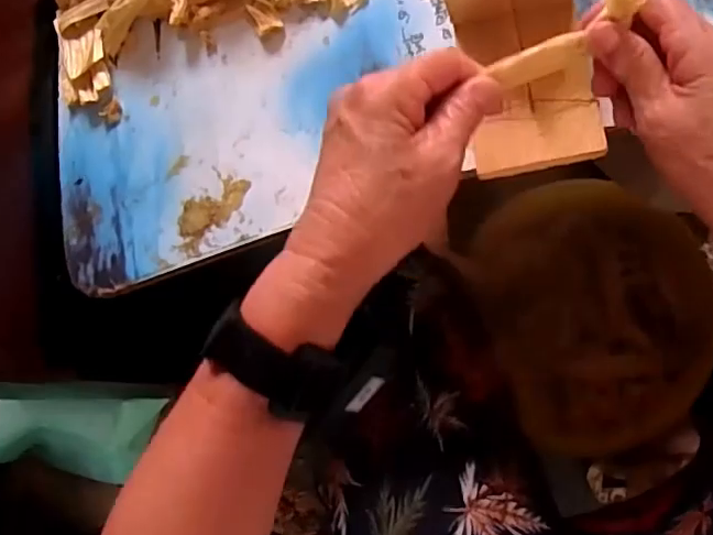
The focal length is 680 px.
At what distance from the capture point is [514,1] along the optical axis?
1.105ft

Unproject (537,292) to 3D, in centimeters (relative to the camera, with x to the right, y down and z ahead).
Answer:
(18.1, 2.4, 66.4)

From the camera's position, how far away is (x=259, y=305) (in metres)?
0.29

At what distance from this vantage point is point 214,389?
0.931 ft

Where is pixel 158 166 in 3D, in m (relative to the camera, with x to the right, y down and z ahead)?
(-0.133, -0.067, 0.436)

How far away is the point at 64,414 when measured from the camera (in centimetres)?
64.2

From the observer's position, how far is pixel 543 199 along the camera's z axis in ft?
2.22

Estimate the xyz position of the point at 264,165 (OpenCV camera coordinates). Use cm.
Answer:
(-5.7, -6.2, 41.2)

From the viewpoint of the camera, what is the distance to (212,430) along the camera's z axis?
279 millimetres

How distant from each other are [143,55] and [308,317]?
11.18 inches

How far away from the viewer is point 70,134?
0.47m

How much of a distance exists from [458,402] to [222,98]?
0.893 feet

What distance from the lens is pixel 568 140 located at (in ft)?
1.16

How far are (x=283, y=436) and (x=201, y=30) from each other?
0.29 metres

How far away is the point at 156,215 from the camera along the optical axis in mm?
432
